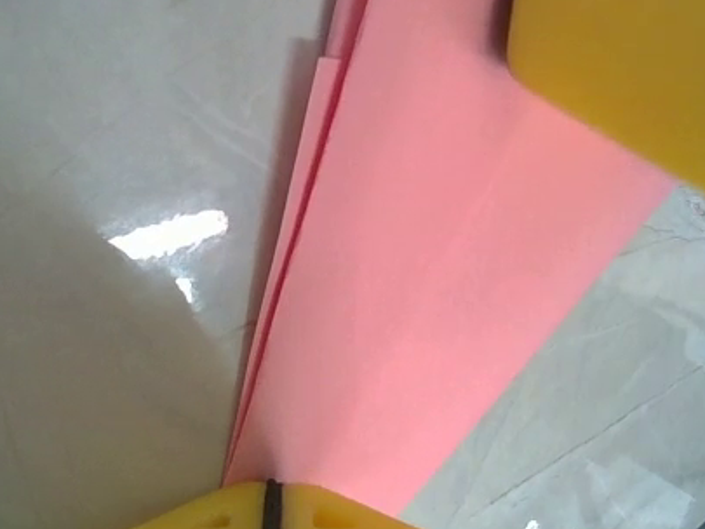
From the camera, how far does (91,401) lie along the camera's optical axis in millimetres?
68

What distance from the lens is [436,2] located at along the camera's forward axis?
78 mm

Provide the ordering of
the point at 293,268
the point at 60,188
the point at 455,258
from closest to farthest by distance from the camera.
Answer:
the point at 60,188 < the point at 293,268 < the point at 455,258

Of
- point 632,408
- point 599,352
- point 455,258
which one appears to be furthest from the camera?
point 632,408

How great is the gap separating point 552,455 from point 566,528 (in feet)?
0.116

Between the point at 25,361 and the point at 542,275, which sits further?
the point at 542,275

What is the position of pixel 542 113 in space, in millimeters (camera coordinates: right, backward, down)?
(26, -99, -21)

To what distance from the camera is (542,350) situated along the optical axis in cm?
13.0

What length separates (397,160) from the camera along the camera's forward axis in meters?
0.084

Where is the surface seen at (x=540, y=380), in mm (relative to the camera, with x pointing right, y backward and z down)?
(35, -134, 22)

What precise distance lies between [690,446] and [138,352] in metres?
0.196

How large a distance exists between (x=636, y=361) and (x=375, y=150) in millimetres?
107

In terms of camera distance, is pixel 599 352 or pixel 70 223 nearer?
pixel 70 223

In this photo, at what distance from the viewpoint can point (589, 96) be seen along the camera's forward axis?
7.9 cm

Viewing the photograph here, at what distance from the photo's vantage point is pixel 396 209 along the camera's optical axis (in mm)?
87

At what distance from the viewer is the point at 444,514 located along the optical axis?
130 millimetres

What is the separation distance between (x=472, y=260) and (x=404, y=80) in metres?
0.033

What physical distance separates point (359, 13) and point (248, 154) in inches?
0.74

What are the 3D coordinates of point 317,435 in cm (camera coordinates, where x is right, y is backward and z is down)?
(-0.5, -9.4, 2.4)

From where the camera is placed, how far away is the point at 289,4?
6.6 centimetres

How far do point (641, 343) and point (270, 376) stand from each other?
10.6 cm

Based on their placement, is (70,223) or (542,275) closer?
(70,223)

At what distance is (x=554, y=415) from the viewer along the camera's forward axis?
0.474 feet
